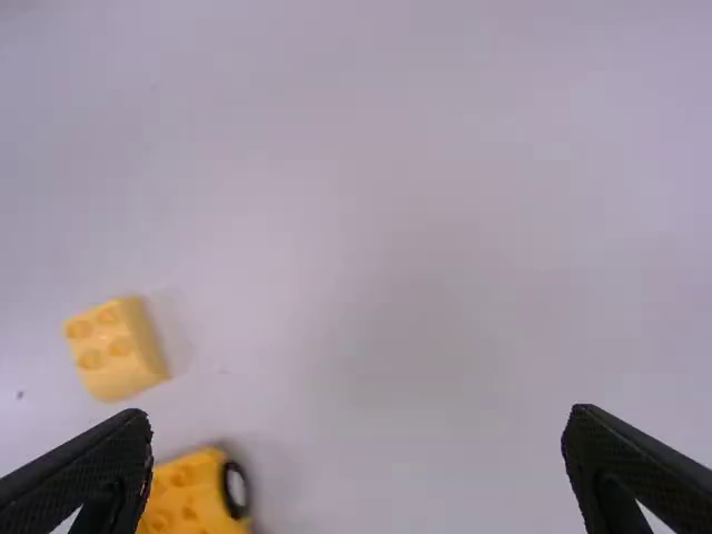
| depth at the spot at x=46, y=287 | 239 millimeters |
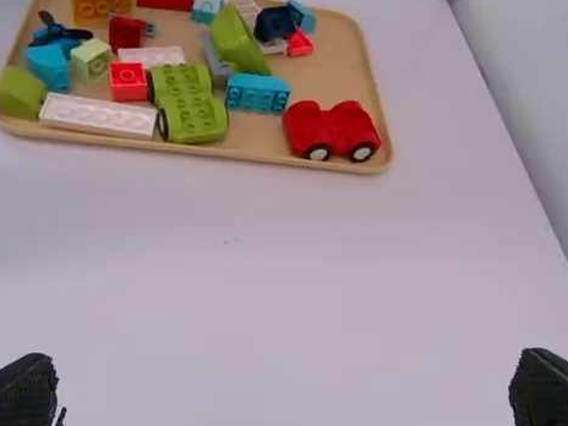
| depth at the spot at x=102, y=254 | 369 millimeters |
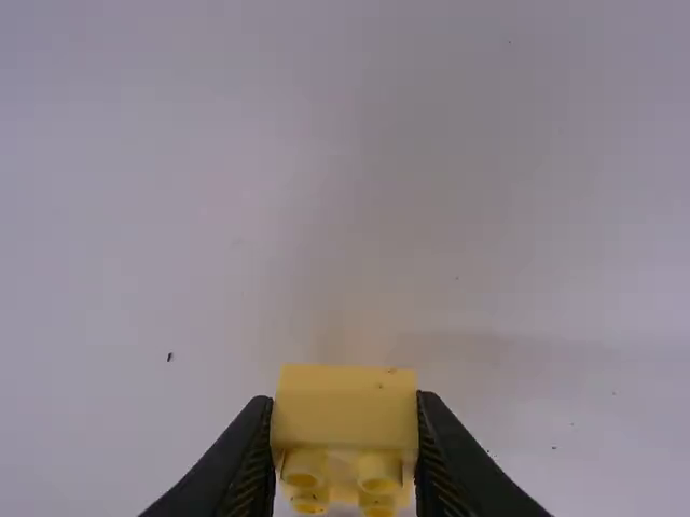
| depth at the spot at x=195, y=113 | 116 millimeters |
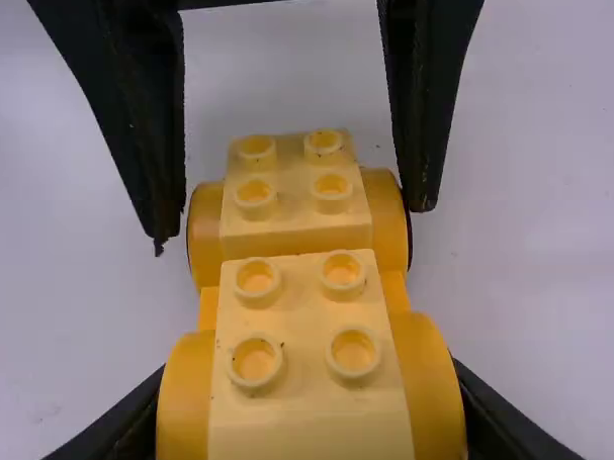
| depth at the spot at x=324, y=26 | 238 millimeters |
